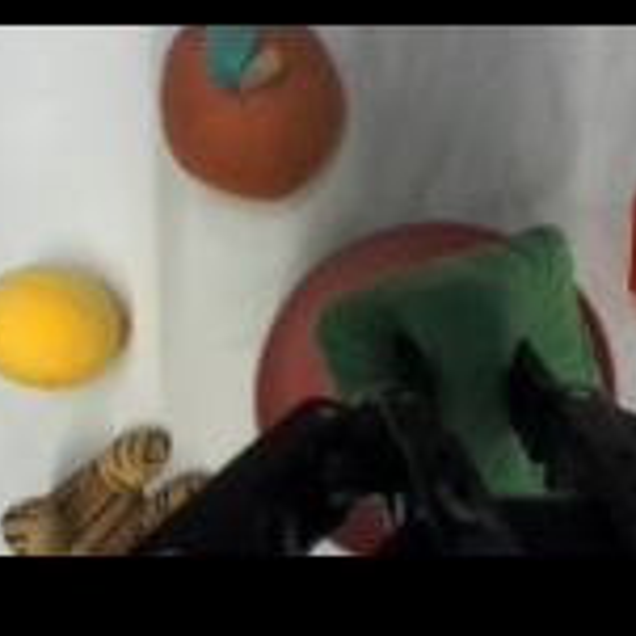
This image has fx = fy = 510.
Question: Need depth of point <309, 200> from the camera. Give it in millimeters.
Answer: about 300 mm

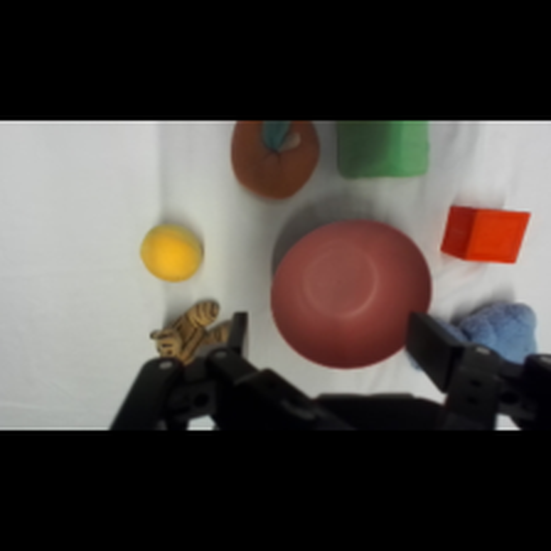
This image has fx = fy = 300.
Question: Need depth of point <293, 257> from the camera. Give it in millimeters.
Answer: about 335 mm

